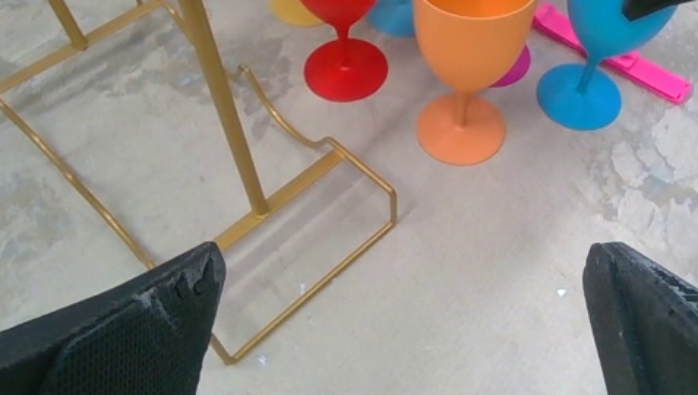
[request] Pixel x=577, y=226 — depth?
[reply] Depth: 0.464 m.
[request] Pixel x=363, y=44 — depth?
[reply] Depth: 0.574 m.
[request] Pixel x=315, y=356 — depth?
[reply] Depth: 0.435 m.
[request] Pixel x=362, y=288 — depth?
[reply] Depth: 0.456 m.
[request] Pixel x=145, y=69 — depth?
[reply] Depth: 0.584 m.
